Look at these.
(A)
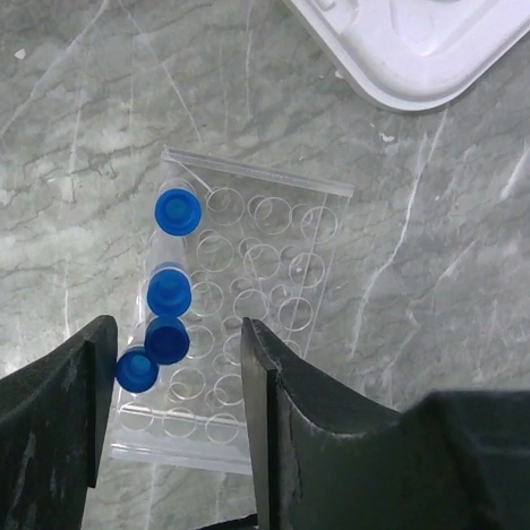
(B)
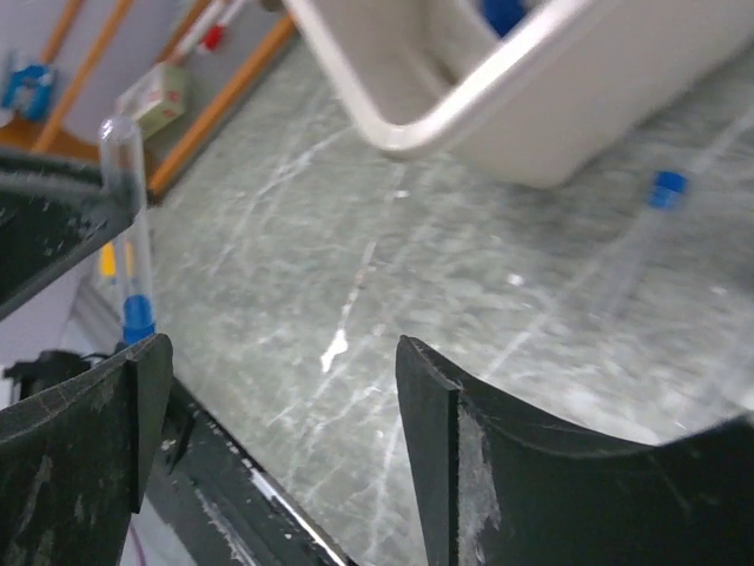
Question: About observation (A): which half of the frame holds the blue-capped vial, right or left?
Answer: left

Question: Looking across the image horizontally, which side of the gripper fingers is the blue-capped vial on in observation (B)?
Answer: right

